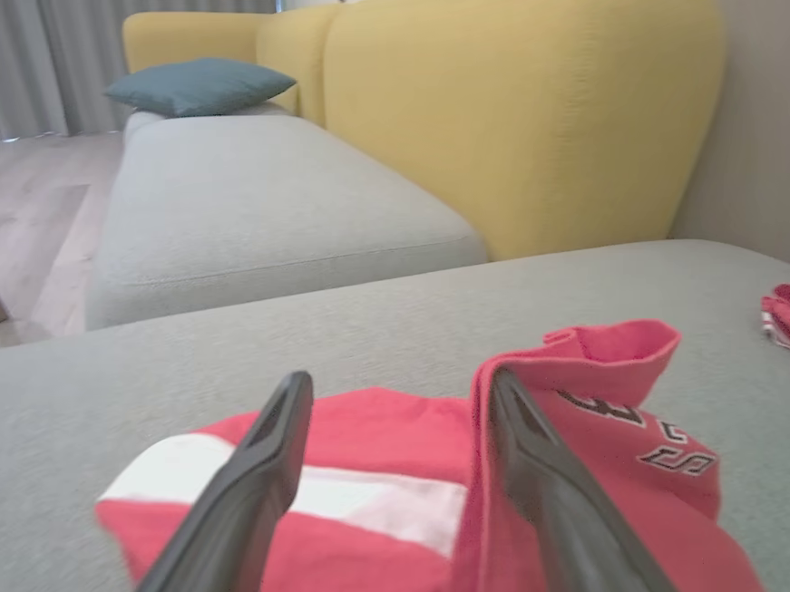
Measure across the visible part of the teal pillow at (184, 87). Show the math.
True span ≈ 63.5 cm
Endpoints: (106, 91), (294, 83)
Span in the image = √((294 − 106)² + (91 − 83)²) = 188 px
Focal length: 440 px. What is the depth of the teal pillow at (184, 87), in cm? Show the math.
Depth = focal length × true span ÷ span in the image = 440 × 63.5 ÷ 188 = 148.6 cm
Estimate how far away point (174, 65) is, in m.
1.502
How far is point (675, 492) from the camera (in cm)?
13.3
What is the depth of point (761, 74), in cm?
60.3
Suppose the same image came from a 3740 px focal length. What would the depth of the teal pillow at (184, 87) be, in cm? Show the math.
Depth = focal length × true span ÷ span in the image = 3740 × 63.5 ÷ 188 = 1263.2 cm
